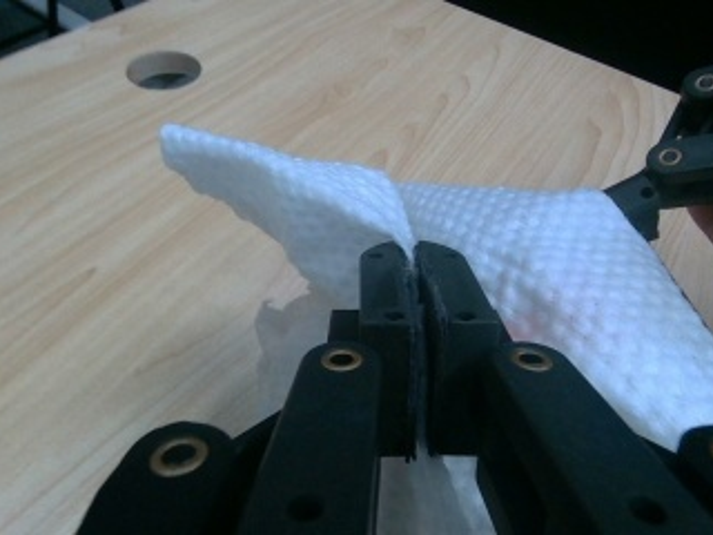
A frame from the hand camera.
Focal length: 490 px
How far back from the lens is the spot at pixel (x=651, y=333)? 8.6 cm
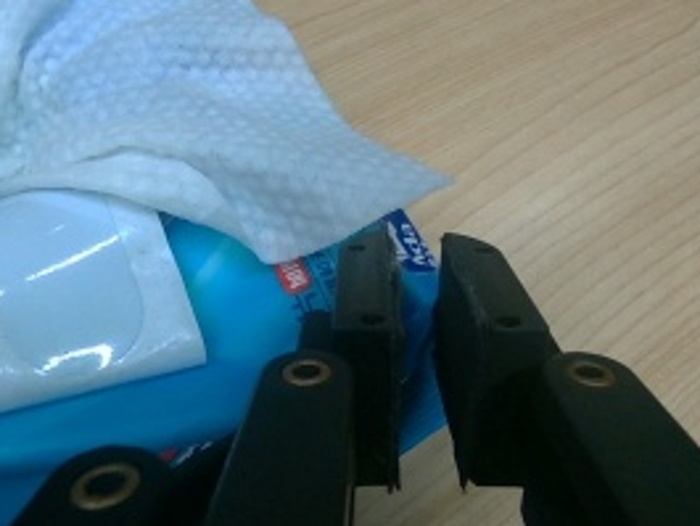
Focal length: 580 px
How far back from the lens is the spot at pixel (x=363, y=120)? 20.4 cm
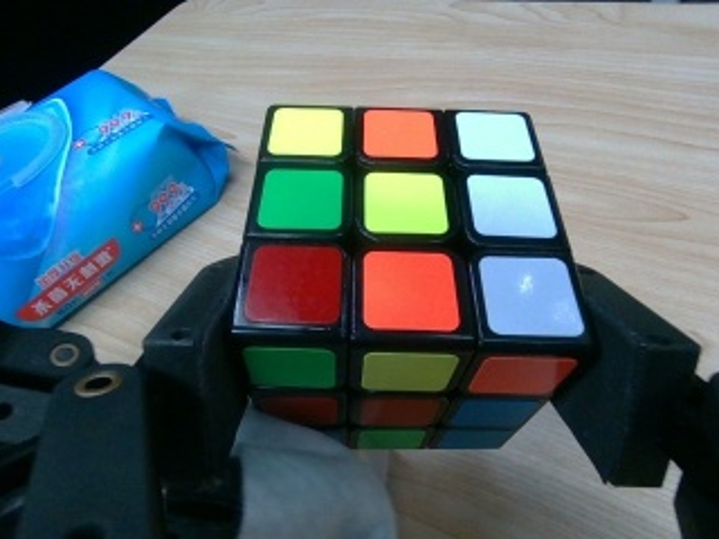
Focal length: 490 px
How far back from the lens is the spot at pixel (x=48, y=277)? 24.6 cm
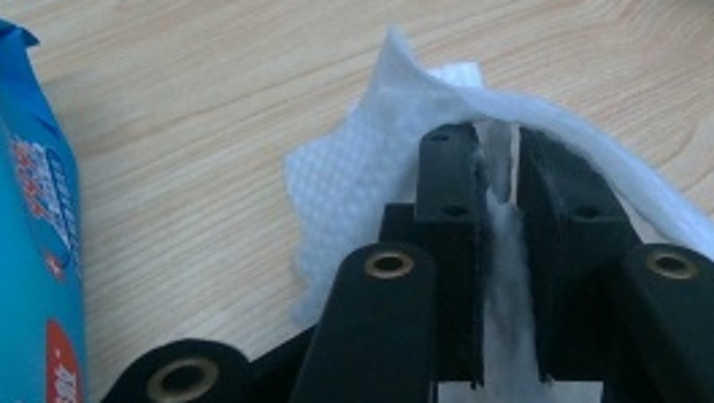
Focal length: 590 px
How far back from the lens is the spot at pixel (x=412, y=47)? 18.9 cm
